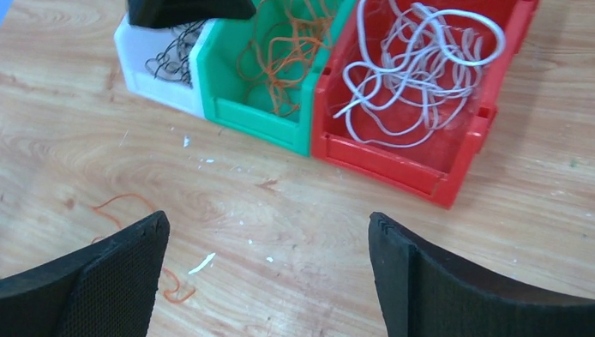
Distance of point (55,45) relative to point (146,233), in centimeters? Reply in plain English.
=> Roughly 57.1 cm in a straight line.
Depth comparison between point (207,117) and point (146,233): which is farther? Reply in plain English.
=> Point (207,117).
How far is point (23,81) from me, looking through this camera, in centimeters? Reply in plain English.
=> About 54.8 cm from the camera.
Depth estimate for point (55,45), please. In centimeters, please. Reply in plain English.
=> Maybe 54.6 cm.
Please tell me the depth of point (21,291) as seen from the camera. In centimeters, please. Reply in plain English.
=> The depth is 6.7 cm.
